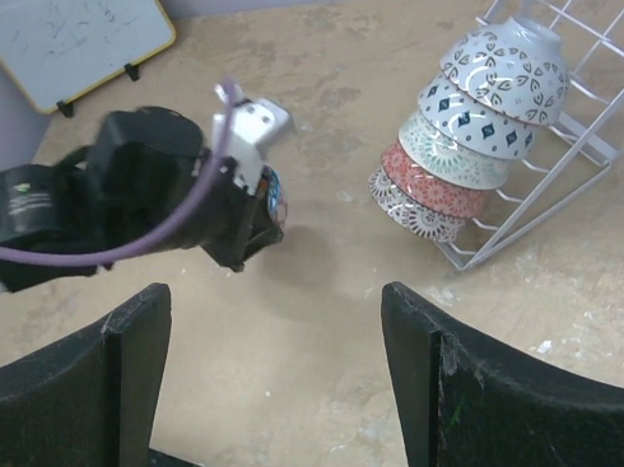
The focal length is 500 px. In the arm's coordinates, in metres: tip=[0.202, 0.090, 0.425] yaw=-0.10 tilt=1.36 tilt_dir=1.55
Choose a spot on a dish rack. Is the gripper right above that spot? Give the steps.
Dish rack: pixel (503, 232)
Where the gripper would land: (436, 422)
Gap right in the picture ≈ 0.095 m
Gap up in the picture ≈ 0.174 m
Picture right, in the arm's axes = (cos(yaw), sin(yaw)) = (cos(-0.10), sin(-0.10)) = (0.995, -0.100)
Picture up, in the arm's axes = (-sin(yaw), cos(yaw)) = (0.100, 0.995)
Move = gap right × picture right + gap up × picture up = 0.095 × (0.995, -0.100) + 0.174 × (0.100, 0.995) = (0.112, 0.164) m
New position = tip + move = (0.202, 0.090) + (0.112, 0.164) = (0.314, 0.254) m
Length of the move = √(0.112² + 0.164²) = 0.199 m
Lined up (within 0.02 m)? 0.199 ≥ 0.02, so no
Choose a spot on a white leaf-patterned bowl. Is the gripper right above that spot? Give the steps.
White leaf-patterned bowl: pixel (508, 65)
Where the gripper would land: (436, 422)
Gap right in the picture ≈ 0.113 m
Gap up in the picture ≈ 0.245 m
Picture right, in the arm's axes = (cos(yaw), sin(yaw)) = (cos(-0.10), sin(-0.10)) = (0.995, -0.100)
Picture up, in the arm's axes = (-sin(yaw), cos(yaw)) = (0.100, 0.995)
Move = gap right × picture right + gap up × picture up = 0.113 × (0.995, -0.100) + 0.245 × (0.100, 0.995) = (0.137, 0.232) m
New position = tip + move = (0.202, 0.090) + (0.137, 0.232) = (0.339, 0.322) m
Length of the move = √(0.137² + 0.232²) = 0.269 m
Lined up (within 0.02 m)? 0.269 ≥ 0.02, so no
